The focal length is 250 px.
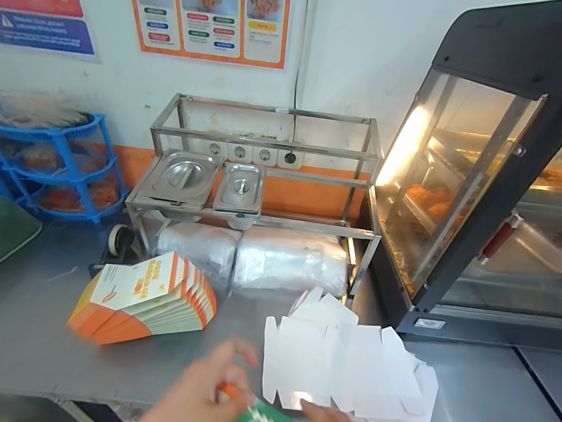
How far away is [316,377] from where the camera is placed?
19.93 inches

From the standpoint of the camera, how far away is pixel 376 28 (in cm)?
64.4

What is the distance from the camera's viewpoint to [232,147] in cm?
79.4

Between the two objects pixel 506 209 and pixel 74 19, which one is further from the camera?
pixel 74 19

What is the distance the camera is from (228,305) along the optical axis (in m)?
0.853

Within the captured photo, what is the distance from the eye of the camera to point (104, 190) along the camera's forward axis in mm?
881

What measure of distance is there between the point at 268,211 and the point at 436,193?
0.572 metres

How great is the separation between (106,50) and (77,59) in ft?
0.322

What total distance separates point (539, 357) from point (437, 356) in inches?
12.06

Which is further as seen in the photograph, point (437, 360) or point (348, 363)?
point (437, 360)

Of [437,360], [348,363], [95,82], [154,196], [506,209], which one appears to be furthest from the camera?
[95,82]

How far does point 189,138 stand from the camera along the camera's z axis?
0.804m

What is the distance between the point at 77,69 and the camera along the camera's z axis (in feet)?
2.385

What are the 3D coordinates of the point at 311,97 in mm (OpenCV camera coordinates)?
(91, -337, 740)

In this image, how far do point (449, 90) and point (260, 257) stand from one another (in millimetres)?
589

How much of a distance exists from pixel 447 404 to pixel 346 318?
1.049 feet

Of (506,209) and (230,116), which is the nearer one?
(506,209)

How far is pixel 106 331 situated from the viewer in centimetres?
50.0

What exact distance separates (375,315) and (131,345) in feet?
2.012

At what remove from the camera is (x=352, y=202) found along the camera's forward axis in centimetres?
94.0

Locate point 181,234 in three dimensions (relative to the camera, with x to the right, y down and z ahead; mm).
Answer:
(-281, 66, 699)

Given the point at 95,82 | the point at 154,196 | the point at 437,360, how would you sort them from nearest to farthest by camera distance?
the point at 154,196 < the point at 437,360 < the point at 95,82

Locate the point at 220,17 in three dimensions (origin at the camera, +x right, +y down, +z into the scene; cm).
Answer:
(-15.6, -49.8, 64.1)
